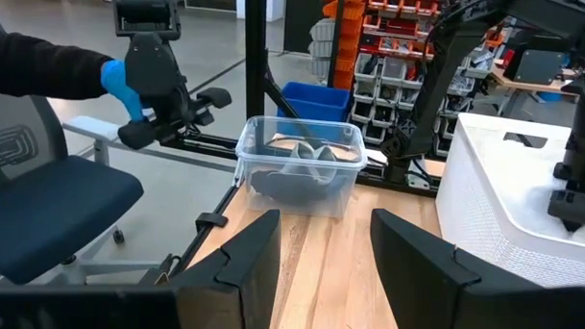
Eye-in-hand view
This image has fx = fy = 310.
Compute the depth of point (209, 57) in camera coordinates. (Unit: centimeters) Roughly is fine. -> 457 centimeters or so.
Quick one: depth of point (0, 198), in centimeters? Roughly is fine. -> 111 centimeters or so.
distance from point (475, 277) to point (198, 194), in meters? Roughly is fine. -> ~2.15 meters
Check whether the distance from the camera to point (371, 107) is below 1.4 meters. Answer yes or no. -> No
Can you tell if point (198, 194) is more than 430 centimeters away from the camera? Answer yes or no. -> No
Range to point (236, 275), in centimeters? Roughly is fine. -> It's roughly 6 centimeters from the lens.
